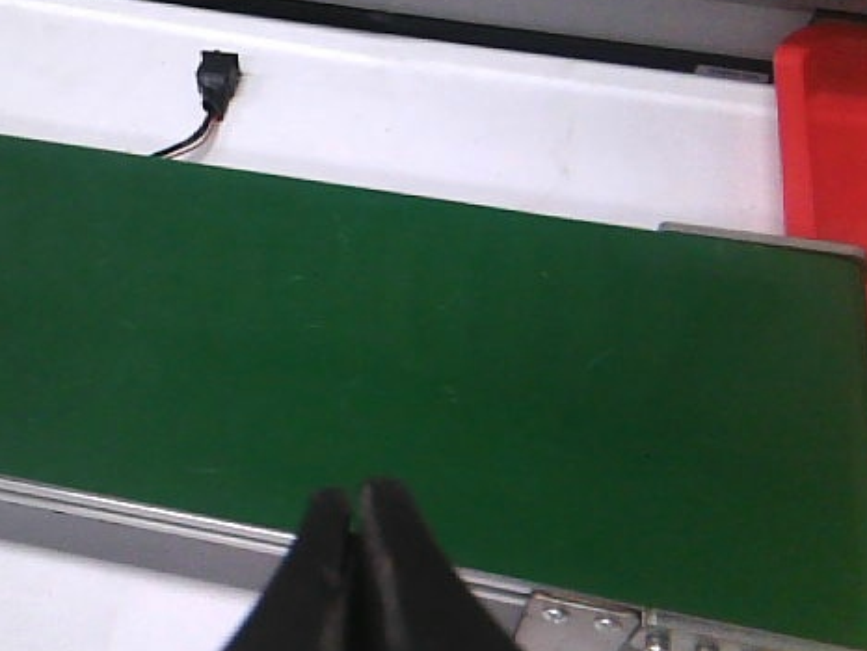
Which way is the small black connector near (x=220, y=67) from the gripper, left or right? left
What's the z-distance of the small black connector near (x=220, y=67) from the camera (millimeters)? about 497 mm
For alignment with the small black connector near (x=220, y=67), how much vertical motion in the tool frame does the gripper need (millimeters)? 18 mm up
